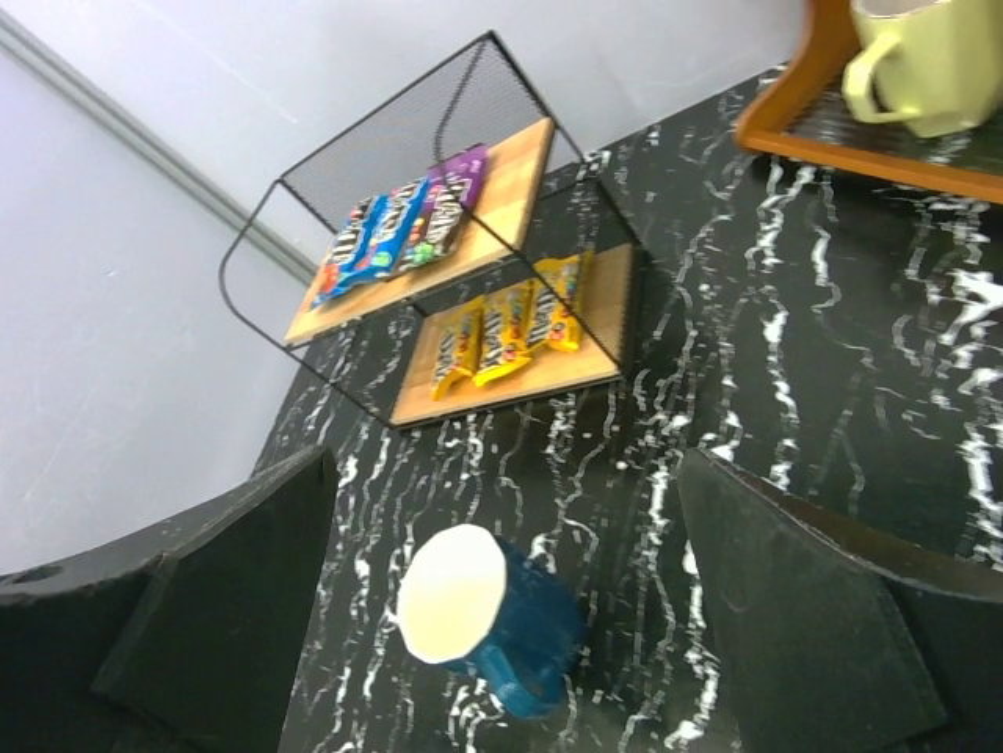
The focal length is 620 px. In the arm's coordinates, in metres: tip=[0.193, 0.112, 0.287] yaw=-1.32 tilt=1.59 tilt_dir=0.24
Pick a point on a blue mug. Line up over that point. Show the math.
Blue mug: pixel (481, 612)
Going straight down, the gripper lands at: (834, 704)
Offset right in the image ≈ -0.144 m
Offset up in the image ≈ 0.047 m
Image right, in the arm's axes = (cos(yaw), sin(yaw)) = (cos(-1.32), sin(-1.32)) = (0.248, -0.969)
Image up, in the arm's axes = (-sin(yaw), cos(yaw)) = (0.969, 0.248)
Move = offset right * image right + offset up * image up = -0.144 * (0.248, -0.969) + 0.047 * (0.969, 0.248) = (0.010, 0.151) m
New position = tip + move = (0.193, 0.112) + (0.010, 0.151) = (0.203, 0.263) m
Length of the move = sqrt(0.010^2 + 0.151^2) = 0.151 m
Already lined up (within 0.02 m)? 0.151 >= 0.02, so no
